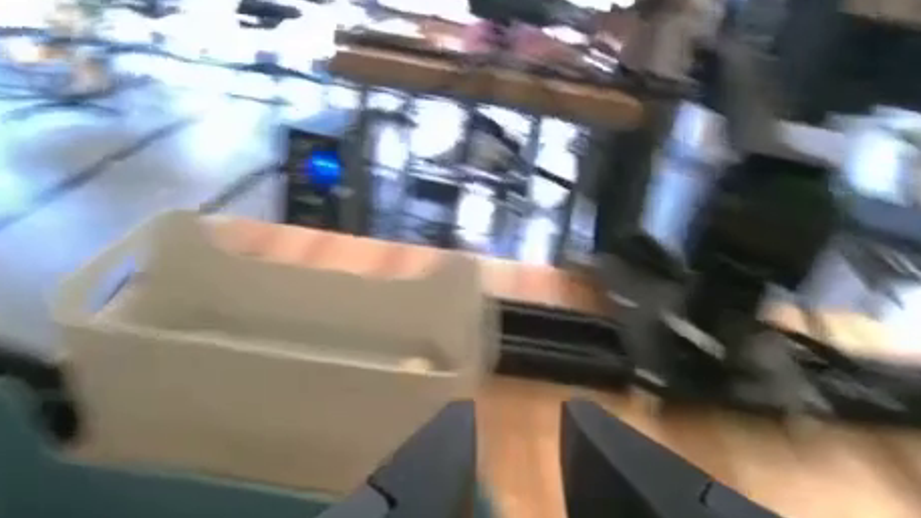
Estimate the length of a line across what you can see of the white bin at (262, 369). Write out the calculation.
Physical size ≈ 16.7 cm
Opposite edges: (58, 322), (477, 386)
Size in the image = √((477 − 58)² + (386 − 322)²) = 424 px
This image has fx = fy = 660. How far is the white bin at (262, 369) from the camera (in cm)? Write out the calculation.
Depth = focal length × physical size / size in the image = 660 × 16.7 / 424 = 26.0 cm
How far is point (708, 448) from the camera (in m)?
0.39
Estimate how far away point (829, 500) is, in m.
0.37
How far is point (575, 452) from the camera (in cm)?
9.2
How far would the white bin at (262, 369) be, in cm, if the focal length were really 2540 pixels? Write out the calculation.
Depth = focal length × physical size / size in the image = 2540 × 16.7 / 424 = 100.0 cm
